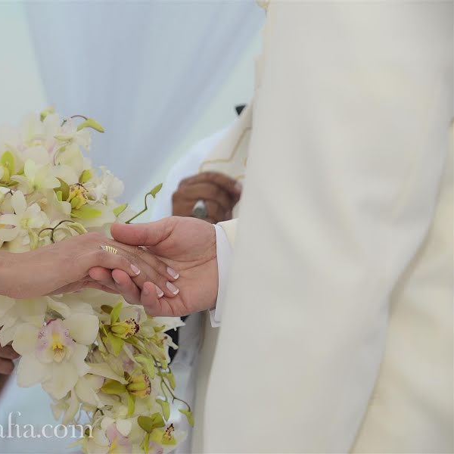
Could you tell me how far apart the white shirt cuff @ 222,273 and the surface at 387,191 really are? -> 27.7 cm.
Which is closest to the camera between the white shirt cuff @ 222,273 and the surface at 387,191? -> The surface at 387,191.
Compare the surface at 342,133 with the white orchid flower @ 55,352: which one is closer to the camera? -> The surface at 342,133.
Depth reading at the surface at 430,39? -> 62.7 cm.
